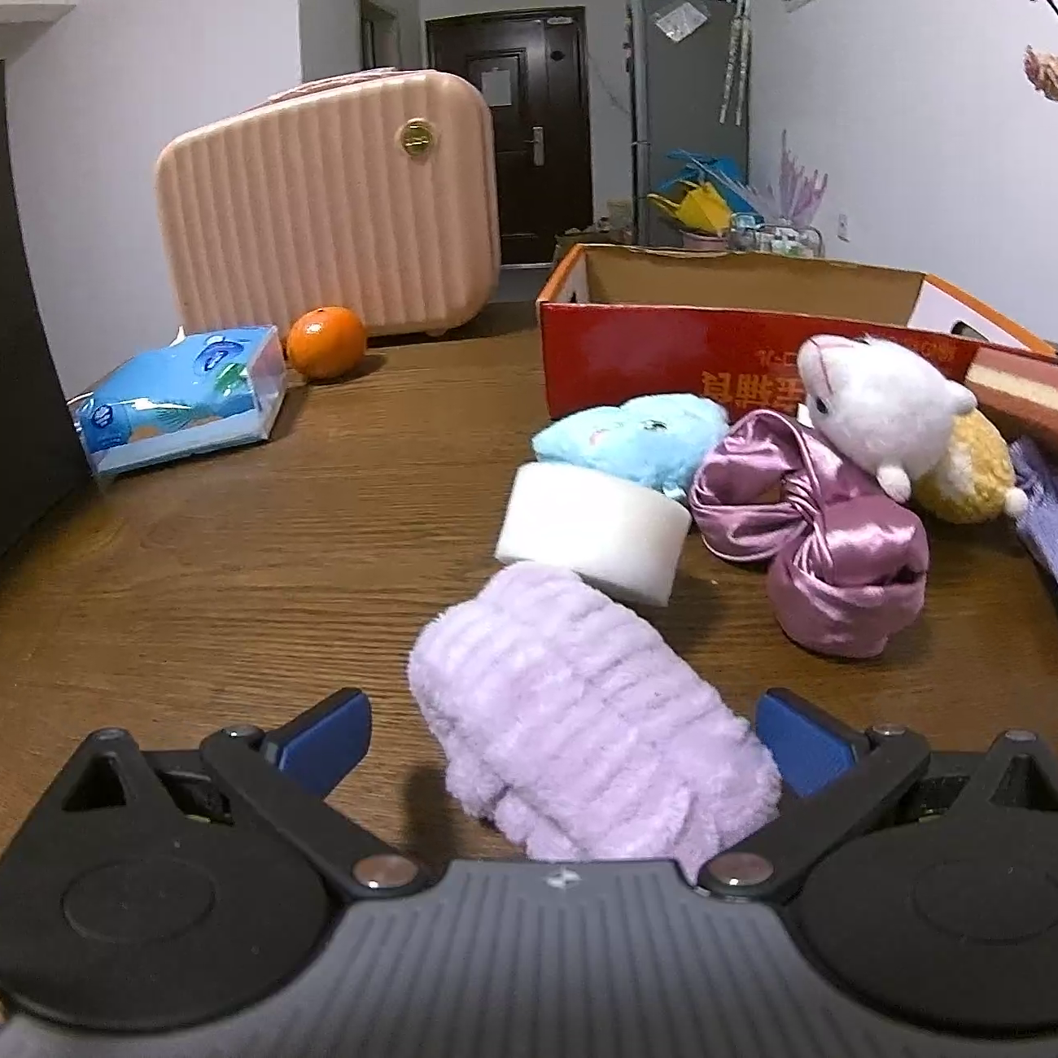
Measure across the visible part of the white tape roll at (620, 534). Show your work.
Actual span ≈ 5.5 cm
Opposite edges: (508, 503), (679, 557)
Apparent span = sqrt((679 - 508)^2 + (557 - 503)^2) = 179 px
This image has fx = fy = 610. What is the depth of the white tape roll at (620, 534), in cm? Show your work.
Depth = focal length * actual span / apparent span = 610 * 5.5 / 179 = 18.7 cm
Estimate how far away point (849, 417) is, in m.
0.185
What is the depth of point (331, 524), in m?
0.275
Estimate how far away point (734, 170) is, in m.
2.183
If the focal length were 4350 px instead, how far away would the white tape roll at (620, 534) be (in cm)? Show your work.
Depth = focal length * actual span / apparent span = 4350 * 5.5 / 179 = 133.7 cm
